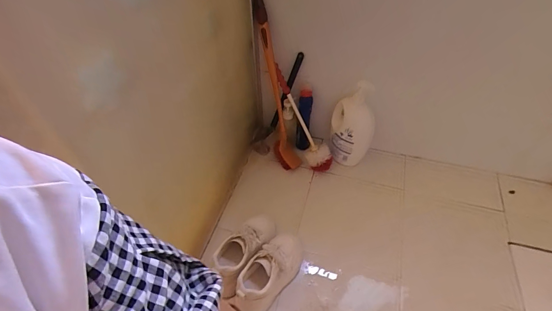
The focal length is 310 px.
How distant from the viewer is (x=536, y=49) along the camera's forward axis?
86.0 cm

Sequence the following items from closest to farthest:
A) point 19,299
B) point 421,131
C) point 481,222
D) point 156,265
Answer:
point 19,299
point 156,265
point 481,222
point 421,131

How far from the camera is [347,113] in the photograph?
1017 millimetres

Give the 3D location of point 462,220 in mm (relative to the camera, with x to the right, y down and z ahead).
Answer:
(582, 202, 976)

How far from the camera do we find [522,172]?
1056 millimetres

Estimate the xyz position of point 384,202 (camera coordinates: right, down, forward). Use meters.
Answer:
(0.352, 0.151, 1.017)

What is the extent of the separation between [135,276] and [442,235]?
923 mm

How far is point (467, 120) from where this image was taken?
101.5cm

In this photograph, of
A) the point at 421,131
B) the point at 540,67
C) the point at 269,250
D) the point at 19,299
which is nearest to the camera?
the point at 19,299

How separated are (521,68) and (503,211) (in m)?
0.437

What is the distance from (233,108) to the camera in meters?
0.977

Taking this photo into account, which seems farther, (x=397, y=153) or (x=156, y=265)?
(x=397, y=153)

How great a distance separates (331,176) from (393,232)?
10.39 inches

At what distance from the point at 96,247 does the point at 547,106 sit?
116.3cm

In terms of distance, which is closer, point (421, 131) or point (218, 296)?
point (218, 296)

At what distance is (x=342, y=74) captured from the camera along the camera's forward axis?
3.406 feet

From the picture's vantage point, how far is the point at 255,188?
1.102 m

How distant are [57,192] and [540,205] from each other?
1283mm

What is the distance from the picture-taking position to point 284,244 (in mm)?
824

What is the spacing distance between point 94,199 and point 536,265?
3.624ft

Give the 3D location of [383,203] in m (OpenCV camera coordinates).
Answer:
(0.346, 0.156, 1.015)

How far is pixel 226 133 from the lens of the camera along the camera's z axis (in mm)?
934

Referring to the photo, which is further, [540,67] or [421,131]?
[421,131]
